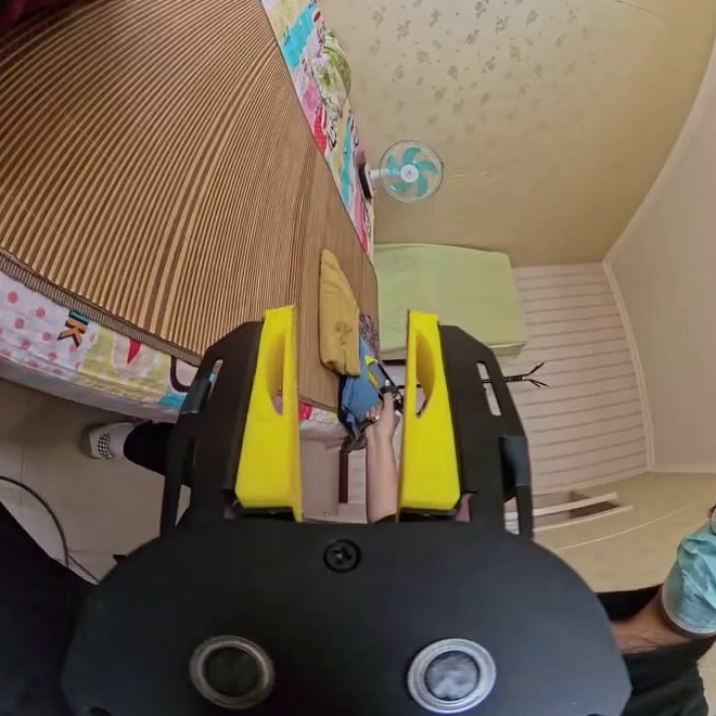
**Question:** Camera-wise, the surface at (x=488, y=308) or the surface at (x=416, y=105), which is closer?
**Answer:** the surface at (x=416, y=105)

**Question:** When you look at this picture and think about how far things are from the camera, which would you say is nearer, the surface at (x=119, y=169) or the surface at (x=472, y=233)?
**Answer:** the surface at (x=119, y=169)

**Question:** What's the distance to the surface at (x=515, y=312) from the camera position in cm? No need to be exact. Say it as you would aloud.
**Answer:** two hundred seventy-eight centimetres

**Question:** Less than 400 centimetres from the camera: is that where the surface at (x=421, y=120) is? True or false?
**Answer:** true

